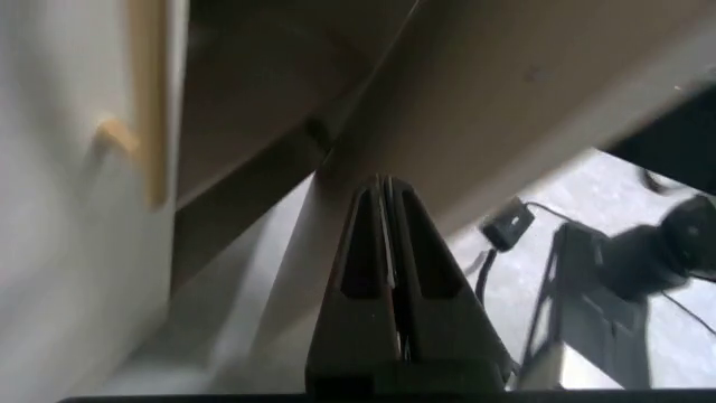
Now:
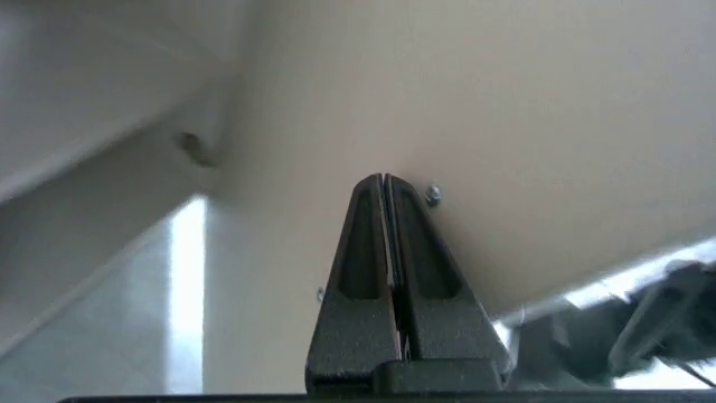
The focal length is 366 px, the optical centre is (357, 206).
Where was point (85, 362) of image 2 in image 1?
[226, 305]
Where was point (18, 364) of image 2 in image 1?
[181, 299]
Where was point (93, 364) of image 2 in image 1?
[232, 308]
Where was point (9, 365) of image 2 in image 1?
[175, 299]
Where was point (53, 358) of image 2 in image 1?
[204, 299]
